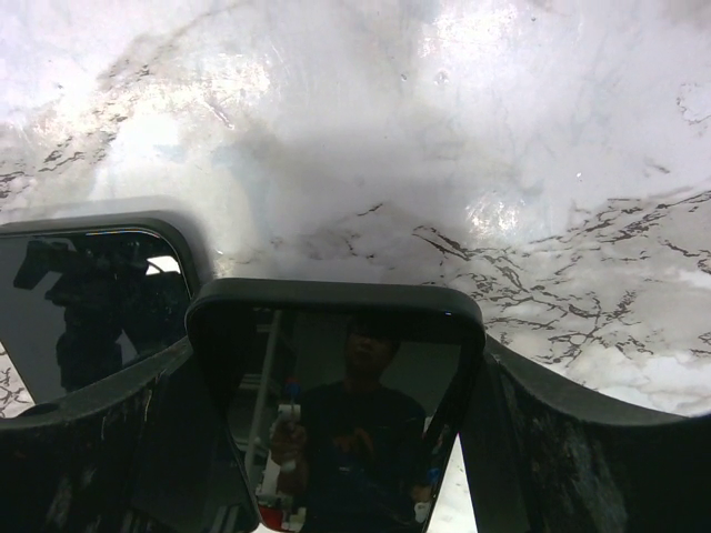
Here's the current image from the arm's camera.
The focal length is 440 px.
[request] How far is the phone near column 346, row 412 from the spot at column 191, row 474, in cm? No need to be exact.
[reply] About 4 centimeters
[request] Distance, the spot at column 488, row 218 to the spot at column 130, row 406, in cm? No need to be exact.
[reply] About 11 centimeters
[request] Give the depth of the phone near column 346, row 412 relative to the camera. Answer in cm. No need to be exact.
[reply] About 13 centimeters
